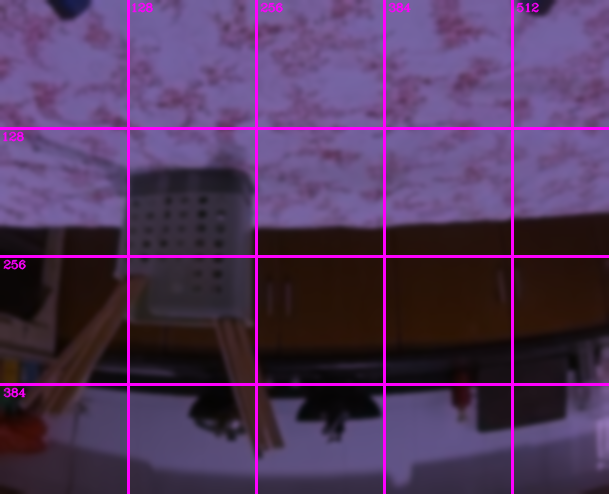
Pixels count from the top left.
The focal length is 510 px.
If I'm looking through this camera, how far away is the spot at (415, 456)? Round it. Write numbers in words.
eighty inches
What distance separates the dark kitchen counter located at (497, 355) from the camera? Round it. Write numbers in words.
sixty-three inches
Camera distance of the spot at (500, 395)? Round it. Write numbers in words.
eighty inches
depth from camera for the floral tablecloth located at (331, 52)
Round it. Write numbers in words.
twelve inches
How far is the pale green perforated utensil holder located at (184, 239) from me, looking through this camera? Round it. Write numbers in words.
nineteen inches
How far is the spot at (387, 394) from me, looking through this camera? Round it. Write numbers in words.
eighty-three inches
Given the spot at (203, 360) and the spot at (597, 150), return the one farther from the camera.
the spot at (203, 360)
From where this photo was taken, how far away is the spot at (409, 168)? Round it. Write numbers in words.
nineteen inches
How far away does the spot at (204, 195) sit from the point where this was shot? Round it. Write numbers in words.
nineteen inches
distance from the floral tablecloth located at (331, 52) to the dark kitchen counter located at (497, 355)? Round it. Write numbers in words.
sixty inches
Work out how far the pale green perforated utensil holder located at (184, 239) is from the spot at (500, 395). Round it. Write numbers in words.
seventy-six inches
